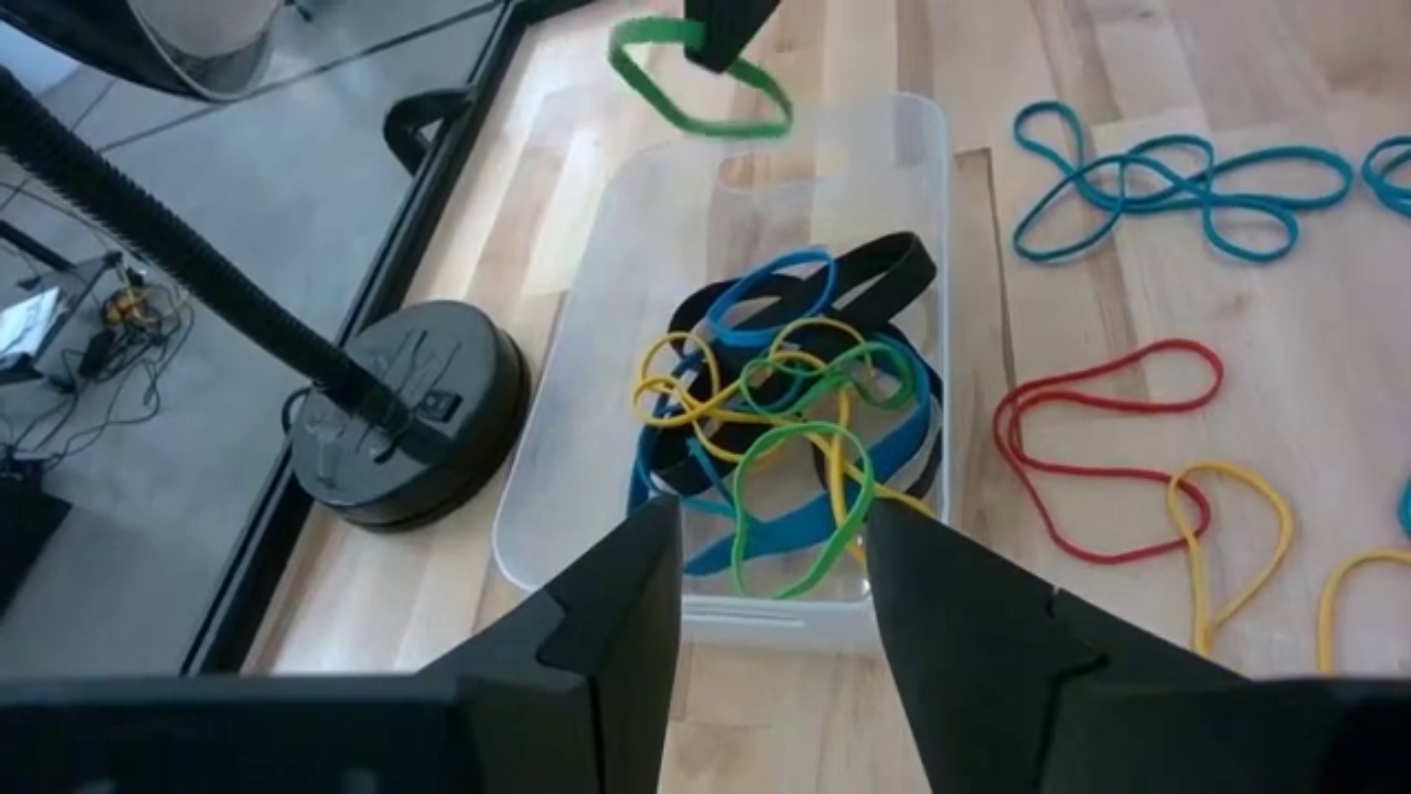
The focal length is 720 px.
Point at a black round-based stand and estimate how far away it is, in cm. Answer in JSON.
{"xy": [393, 475], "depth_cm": 33.3}
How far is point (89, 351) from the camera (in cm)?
248.5
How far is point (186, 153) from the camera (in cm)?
324.3
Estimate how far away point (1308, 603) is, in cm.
20.4
